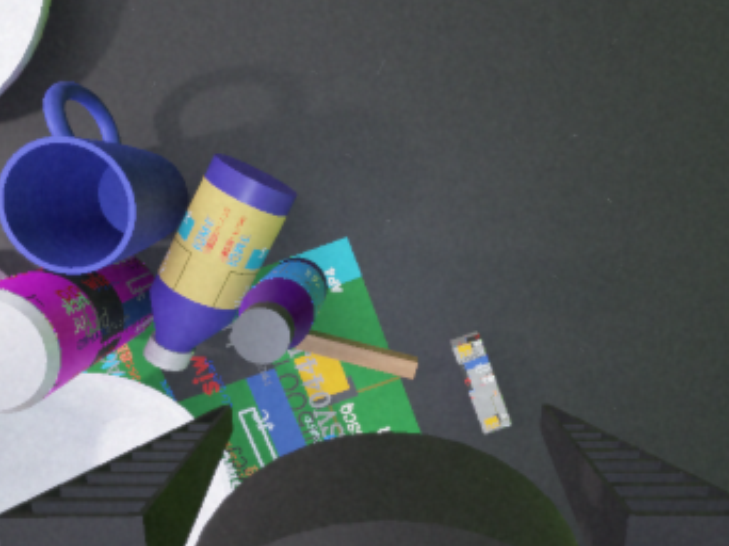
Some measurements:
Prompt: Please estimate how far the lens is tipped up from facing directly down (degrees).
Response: about 12°

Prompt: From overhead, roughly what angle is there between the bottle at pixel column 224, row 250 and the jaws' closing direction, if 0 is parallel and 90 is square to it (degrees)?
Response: about 62°

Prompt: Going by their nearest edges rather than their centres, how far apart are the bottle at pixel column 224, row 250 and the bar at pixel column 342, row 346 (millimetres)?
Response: about 37 millimetres

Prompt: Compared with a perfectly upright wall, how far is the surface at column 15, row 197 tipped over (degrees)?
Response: about 1°

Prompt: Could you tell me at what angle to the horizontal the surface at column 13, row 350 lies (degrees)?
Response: about 0°

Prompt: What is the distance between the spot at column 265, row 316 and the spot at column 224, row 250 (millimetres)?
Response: about 70 millimetres

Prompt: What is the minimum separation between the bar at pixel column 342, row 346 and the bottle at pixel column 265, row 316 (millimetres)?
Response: about 8 millimetres

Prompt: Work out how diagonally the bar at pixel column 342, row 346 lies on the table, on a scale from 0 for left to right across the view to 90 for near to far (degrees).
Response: about 15°

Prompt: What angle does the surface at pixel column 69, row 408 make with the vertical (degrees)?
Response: about 49°

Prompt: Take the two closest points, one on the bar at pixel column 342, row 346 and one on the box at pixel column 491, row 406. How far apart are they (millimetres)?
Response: about 27 millimetres

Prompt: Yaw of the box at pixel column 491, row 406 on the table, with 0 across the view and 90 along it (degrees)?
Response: about 69°

